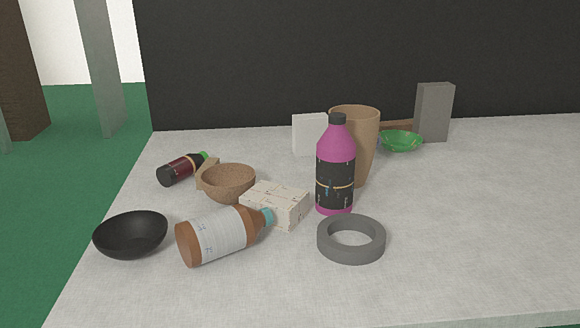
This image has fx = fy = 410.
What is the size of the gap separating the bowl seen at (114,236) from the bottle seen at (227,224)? 16mm
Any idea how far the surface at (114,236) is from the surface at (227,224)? 201mm
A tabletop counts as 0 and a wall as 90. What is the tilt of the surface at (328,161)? 90°
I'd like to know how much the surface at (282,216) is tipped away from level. 90°
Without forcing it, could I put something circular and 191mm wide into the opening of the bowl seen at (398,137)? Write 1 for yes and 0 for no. 0
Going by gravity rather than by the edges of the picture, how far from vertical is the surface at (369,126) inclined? 1°
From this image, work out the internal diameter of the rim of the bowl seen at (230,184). 99mm
